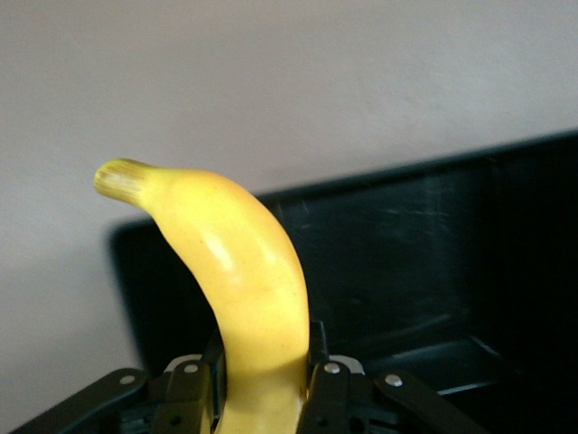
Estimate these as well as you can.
**Between the point at (19,406) and the black box at (433,263), how far is it? Use a full sentence.**
As the crow flies, the black box at (433,263) to the point at (19,406) is 40.5 cm.

**Between the banana at (244,281) and the point at (76,202), how far is it? Use a full sentence.**
As the crow flies, the point at (76,202) to the banana at (244,281) is 25.3 cm.

**Between the point at (336,402) and the point at (526,236), how far is it? Use a full sentence.**
As the crow flies, the point at (526,236) to the point at (336,402) is 28.7 cm.

**Between the point at (96,353) and the point at (164,101), how far is it? Use a full sentence.**
As the crow flies, the point at (164,101) to the point at (96,353) is 23.7 cm.

**What distance is the banana at (244,281) from the camera at? Use a full sentence.**
Looking through the camera, the banana at (244,281) is about 12.3 cm away.

**Next: the point at (322,341) or the point at (76,202), which is closer to the camera? Use a full sentence.**
In this photo, of the point at (322,341) and the point at (76,202), the one closer to the camera is the point at (322,341).

**From this vantage point, how far off is the black box at (433,263)? Use a full sentence.**
From the lens, the black box at (433,263) is about 32.3 cm away.

**Compare the depth of the point at (526,236) and the point at (336,402). Which is farther? Use a full sentence.**
Of the point at (526,236) and the point at (336,402), the more remote from the camera is the point at (526,236).

